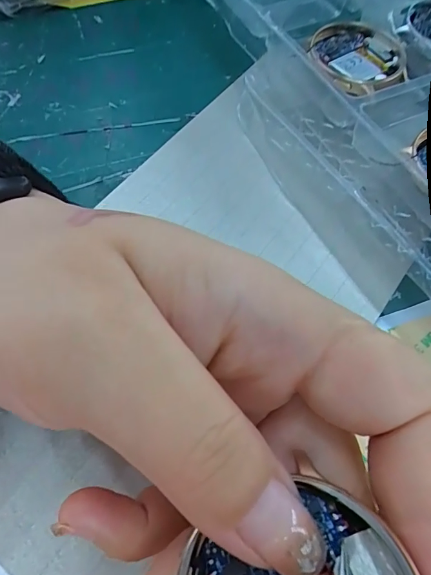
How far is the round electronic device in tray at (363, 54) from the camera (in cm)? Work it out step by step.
Opposite edges: (309, 55), (405, 55)
Actual size ≈ 4.6 cm
Size in the image = 405 - 309 = 96 px
Focal length ≈ 400 px
Distance from the camera = focal length · actual size / size in the image = 400 · 4.6 / 96 = 19.2 cm
